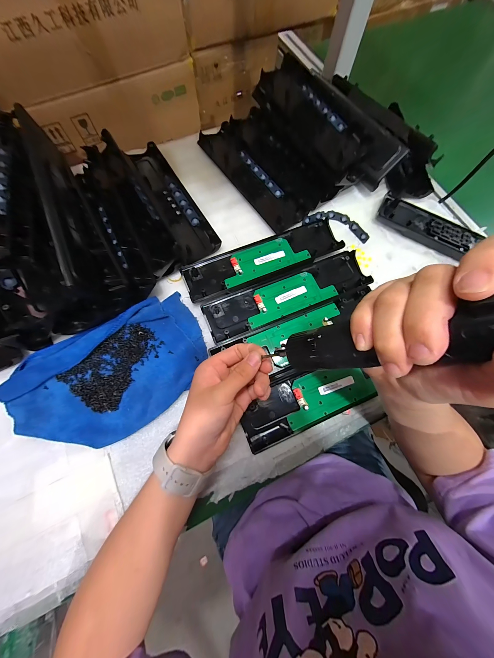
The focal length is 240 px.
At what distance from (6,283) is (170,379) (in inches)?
8.74

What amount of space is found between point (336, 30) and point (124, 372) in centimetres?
65.4

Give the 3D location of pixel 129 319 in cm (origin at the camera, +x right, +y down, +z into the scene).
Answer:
(-16.1, -1.4, 32.4)

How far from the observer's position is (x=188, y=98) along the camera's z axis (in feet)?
2.628

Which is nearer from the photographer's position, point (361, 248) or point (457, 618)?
point (457, 618)

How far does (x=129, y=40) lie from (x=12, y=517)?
105.1cm

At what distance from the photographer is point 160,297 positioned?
1.158ft

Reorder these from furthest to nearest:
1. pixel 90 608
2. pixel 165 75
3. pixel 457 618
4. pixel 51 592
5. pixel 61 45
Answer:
1. pixel 165 75
2. pixel 61 45
3. pixel 51 592
4. pixel 90 608
5. pixel 457 618

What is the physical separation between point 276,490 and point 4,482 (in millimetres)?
369

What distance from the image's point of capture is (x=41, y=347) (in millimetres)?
314

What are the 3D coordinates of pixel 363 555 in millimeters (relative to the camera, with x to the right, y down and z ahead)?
(113, 221, 229)

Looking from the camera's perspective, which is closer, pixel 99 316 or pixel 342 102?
pixel 99 316

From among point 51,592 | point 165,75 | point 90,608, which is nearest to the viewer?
point 90,608

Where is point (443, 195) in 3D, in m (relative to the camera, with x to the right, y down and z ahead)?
(0.358, -0.245, 0.431)

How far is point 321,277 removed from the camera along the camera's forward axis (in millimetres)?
359

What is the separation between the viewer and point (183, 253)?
368 mm

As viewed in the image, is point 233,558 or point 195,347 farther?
point 233,558

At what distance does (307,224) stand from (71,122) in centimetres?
83.3

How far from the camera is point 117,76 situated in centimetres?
68.7

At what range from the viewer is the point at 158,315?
323 millimetres

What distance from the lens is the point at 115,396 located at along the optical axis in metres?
0.300

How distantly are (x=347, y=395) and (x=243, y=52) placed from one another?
1.143 meters

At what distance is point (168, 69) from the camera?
2.357ft
